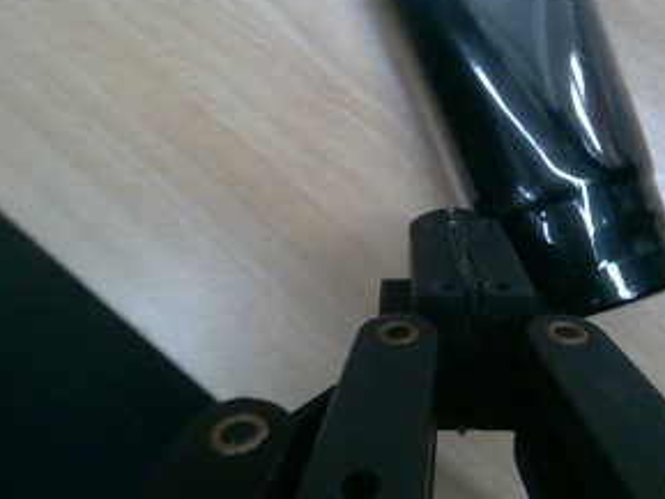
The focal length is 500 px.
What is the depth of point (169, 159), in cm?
14.1
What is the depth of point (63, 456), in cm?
14.3
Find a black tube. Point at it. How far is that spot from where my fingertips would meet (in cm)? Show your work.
Where the fingertips would meet: pixel (448, 251), depth ≈ 11.2 cm
Black tube: pixel (495, 5), depth ≈ 11.2 cm
Forward = object depth − fingertip depth = 11.2 − 11.2 = 0.0 cm
Right of the fingertips ≈ 1.1 cm
Down from the fingertips ≈ -5.5 cm
Distance = √(forward² + right² + down²) = √(0.0² + 1.1² + (-5.5)²) = 5.6 cm
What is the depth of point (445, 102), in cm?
11.9
